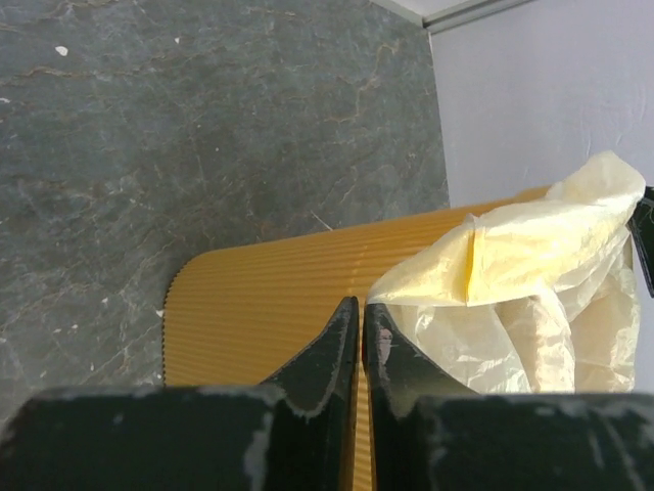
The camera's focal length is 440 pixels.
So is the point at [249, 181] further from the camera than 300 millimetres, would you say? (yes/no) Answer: Yes
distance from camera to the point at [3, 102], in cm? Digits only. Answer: 29.7
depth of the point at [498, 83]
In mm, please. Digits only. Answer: 771
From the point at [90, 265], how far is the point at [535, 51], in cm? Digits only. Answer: 74.3
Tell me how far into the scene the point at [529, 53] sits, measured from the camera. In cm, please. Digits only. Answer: 73.1
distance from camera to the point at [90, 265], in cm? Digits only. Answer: 33.2
